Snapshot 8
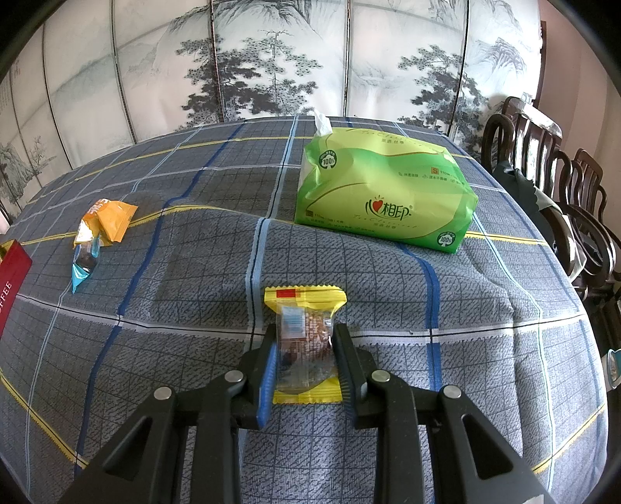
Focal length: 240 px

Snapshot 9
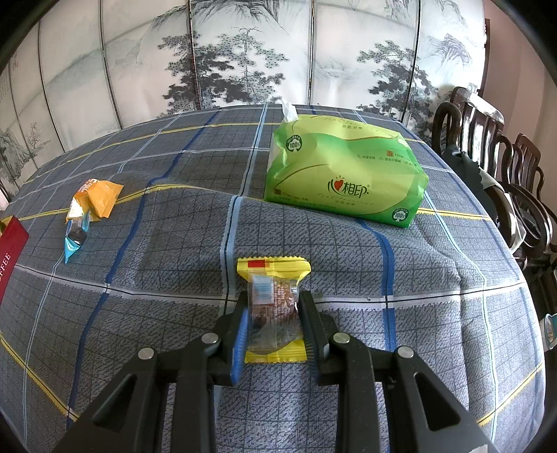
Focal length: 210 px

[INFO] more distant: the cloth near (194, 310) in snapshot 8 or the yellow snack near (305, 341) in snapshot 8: The cloth
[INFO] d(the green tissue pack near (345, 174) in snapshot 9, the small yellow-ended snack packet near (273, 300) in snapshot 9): 10.6 cm
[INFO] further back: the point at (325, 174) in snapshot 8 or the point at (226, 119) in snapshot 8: The point at (226, 119) in snapshot 8
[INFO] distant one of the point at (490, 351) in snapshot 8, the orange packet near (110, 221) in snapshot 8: The orange packet near (110, 221) in snapshot 8
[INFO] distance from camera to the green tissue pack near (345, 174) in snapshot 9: 14.9 cm
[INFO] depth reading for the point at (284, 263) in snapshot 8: 14.3 cm
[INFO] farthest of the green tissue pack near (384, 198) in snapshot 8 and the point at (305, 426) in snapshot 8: The green tissue pack near (384, 198) in snapshot 8
